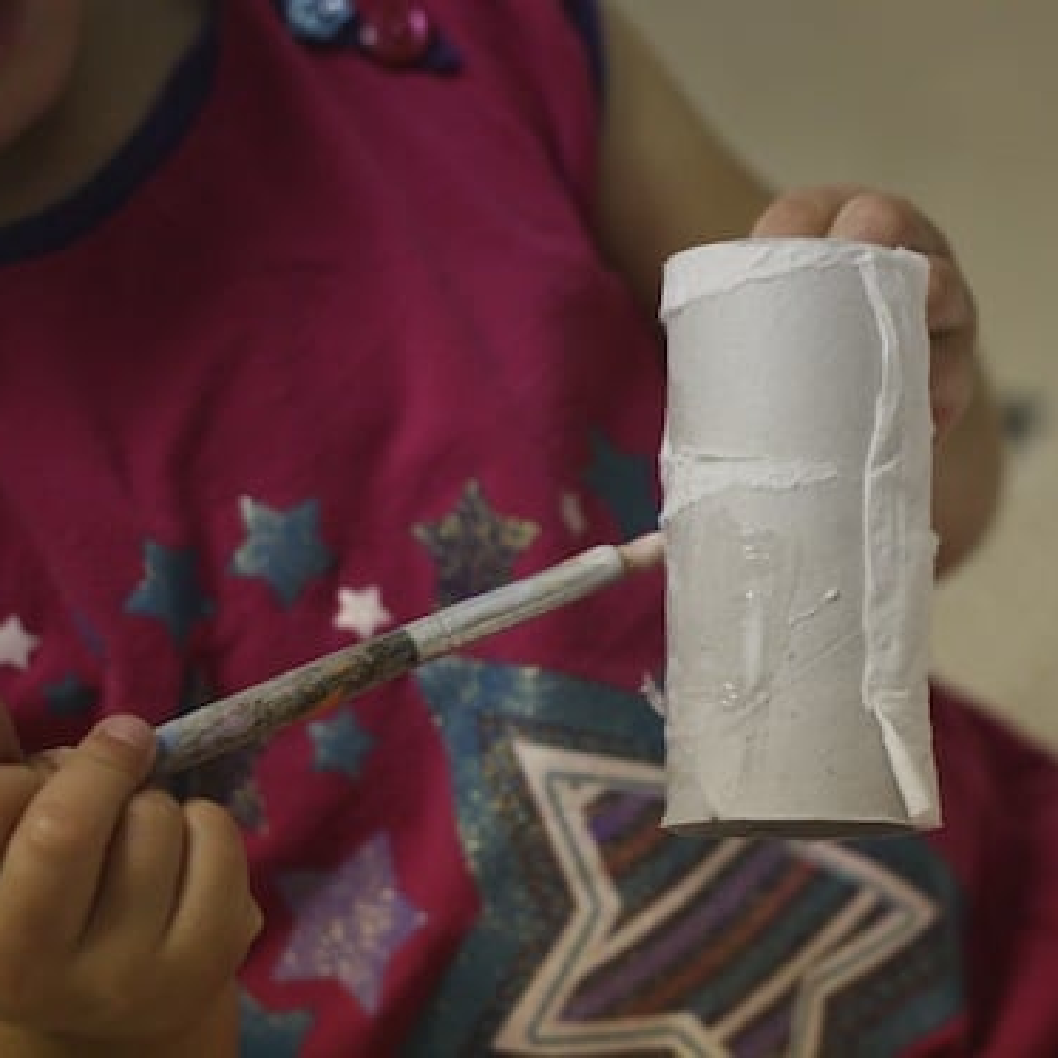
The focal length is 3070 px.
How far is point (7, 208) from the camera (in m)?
0.603
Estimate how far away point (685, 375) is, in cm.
52.4
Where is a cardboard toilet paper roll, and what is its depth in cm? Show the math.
Pixel: (798, 540)
Edges: (792, 239), (798, 835)
Apparent size = sqrt((798 - 792)^2 + (835 - 239)^2) = 596 px
Physical size: about 10.0 cm
Depth = focal length * physical size / apparent size = 3070 * 10.0 / 596 = 51.5 cm
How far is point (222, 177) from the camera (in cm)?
62.3
